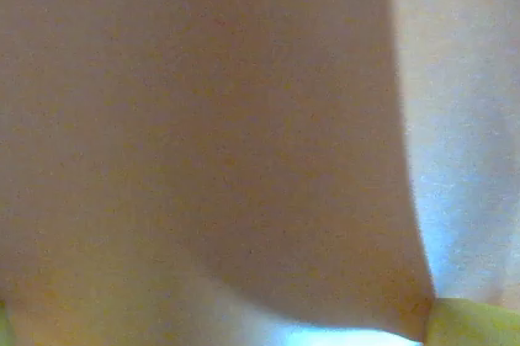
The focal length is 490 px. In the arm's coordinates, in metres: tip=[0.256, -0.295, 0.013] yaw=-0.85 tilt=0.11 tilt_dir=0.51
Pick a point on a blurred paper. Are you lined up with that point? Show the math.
Blurred paper: at (178, 96)
Where the gripper would land: (214, 327)
Error right in the image ~ -0.005 m
Error up in the image ~ 0.046 m
Image right, in the arm's axes = (cos(yaw), sin(yaw)) = (cos(-0.85), sin(-0.85)) = (0.660, -0.751)
Image up, in the arm's axes = (-sin(yaw), cos(yaw)) = (0.751, 0.660)
Move = error right * image right + error up * image up = -0.005 * (0.660, -0.751) + 0.046 * (0.751, 0.660) = (0.031, 0.034) m
New position = tip + move = (0.256, -0.295) + (0.031, 0.034) = (0.287, -0.261) m
Distance to move = sqrt(0.031**2 + 0.034**2) = 0.046 m
Lined up (within 0.02 m)? 0.046 >= 0.02, so no
